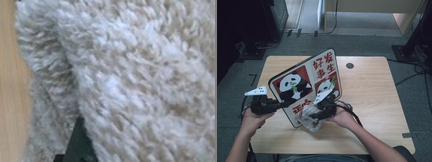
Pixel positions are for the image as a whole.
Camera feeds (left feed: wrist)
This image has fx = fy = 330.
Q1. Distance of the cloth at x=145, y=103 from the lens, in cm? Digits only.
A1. 7.5

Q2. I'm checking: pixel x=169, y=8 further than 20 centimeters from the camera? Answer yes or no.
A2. No

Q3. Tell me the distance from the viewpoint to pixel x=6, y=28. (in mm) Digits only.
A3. 248

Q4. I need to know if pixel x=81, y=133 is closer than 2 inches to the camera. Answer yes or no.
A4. No

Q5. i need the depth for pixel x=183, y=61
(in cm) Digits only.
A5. 7.8

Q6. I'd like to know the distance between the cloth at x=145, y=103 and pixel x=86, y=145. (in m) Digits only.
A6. 0.020

